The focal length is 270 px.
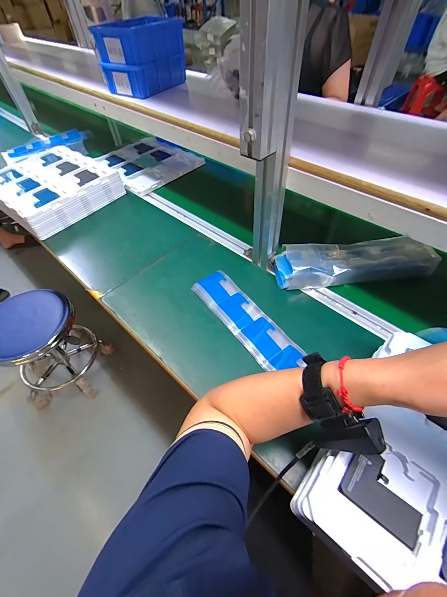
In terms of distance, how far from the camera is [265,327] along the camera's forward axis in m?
0.503

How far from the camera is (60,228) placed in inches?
27.97

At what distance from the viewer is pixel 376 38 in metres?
0.518

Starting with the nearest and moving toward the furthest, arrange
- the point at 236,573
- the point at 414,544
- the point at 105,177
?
the point at 236,573 < the point at 414,544 < the point at 105,177

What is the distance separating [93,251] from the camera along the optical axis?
67.1cm

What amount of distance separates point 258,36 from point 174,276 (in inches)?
16.32

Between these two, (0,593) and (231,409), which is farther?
(0,593)

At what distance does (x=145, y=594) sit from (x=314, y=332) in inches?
17.03

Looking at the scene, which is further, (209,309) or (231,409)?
(209,309)

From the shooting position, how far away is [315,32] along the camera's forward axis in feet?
2.878

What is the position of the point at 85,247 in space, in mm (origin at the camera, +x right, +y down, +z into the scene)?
(-353, -130, 689)

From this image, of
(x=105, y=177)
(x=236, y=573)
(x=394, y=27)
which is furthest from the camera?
(x=105, y=177)

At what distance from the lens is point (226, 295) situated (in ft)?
1.813

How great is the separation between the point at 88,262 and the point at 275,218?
1.461ft

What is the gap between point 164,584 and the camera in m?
0.139

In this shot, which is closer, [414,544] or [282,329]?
[414,544]

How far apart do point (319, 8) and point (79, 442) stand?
171.7 centimetres

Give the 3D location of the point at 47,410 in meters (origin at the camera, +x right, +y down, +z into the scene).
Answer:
(-0.728, 0.464, 1.113)

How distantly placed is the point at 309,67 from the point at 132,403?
145.3cm

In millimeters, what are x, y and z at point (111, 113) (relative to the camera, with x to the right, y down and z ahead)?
(-297, -492, 716)

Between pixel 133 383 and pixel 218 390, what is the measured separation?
3.182 ft

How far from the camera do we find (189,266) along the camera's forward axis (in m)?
0.617

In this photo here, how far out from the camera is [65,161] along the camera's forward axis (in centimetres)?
82.7
